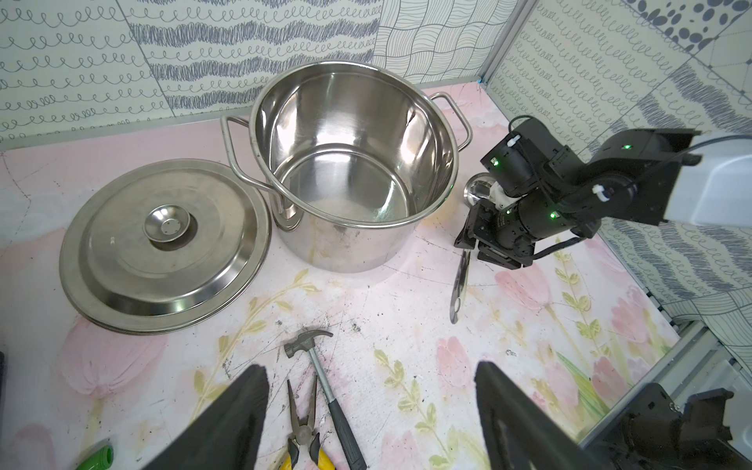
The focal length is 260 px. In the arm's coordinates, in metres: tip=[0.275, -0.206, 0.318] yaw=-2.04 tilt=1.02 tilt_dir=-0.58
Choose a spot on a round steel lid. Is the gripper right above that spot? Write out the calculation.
Round steel lid: at (165, 243)
Spot straight below the gripper: (331, 393)
Error right in the image: about -0.244 m
Error up in the image: about 0.171 m
Image right, in the arm's axes = (cos(yaw), sin(yaw)) = (cos(-2.04), sin(-2.04)) = (-0.452, -0.892)
Image up, in the arm's axes = (-sin(yaw), cos(yaw)) = (0.892, -0.452)
Move = error right * image right + error up * image up = -0.244 * (-0.452, -0.892) + 0.171 * (0.892, -0.452) = (0.263, 0.140) m
New position = tip + move = (0.275, -0.206) + (0.263, 0.140) = (0.538, -0.066) m
Length of the move = sqrt(0.263^2 + 0.140^2) = 0.298 m
Lined up (within 0.02 m)? 0.298 >= 0.02, so no
